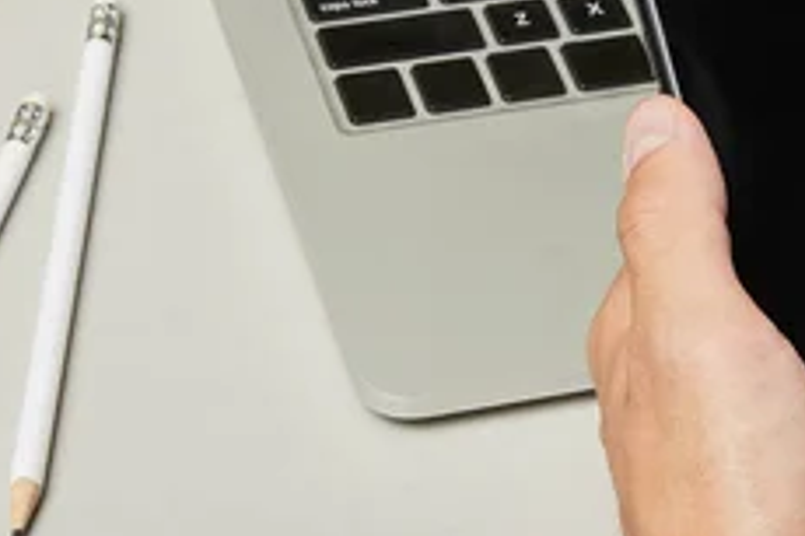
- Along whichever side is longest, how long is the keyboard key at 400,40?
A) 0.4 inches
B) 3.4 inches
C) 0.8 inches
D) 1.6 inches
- D
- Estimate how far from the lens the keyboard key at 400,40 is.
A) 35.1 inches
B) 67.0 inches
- A
